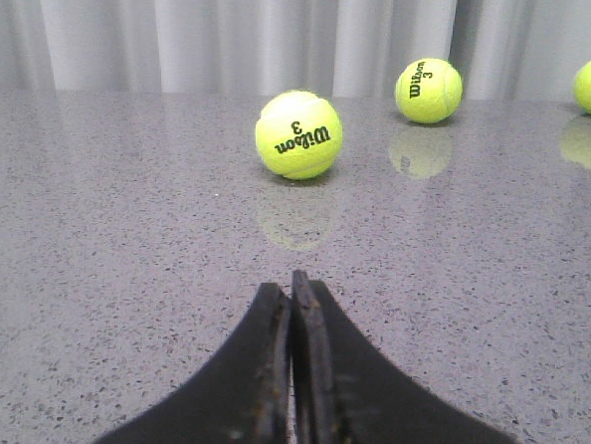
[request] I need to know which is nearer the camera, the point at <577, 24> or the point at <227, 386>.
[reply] the point at <227, 386>
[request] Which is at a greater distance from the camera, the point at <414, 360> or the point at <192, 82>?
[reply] the point at <192, 82>
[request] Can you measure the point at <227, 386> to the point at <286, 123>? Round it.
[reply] 0.28 m
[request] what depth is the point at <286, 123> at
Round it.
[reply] 0.34 m
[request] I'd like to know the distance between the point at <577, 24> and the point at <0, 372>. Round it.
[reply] 0.67 m
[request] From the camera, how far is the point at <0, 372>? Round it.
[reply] 0.20 m
